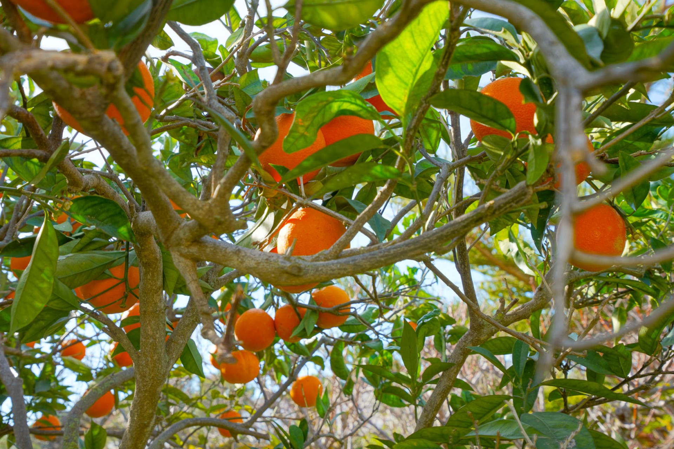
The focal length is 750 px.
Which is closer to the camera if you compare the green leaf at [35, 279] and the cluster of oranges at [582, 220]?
green leaf
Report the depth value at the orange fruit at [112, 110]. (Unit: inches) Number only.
22.1
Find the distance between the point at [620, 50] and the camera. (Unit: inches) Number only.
20.3
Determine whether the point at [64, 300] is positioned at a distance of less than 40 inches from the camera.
Yes
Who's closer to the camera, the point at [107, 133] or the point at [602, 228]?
point at [107, 133]
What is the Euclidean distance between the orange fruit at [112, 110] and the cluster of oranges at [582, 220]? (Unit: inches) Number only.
17.9
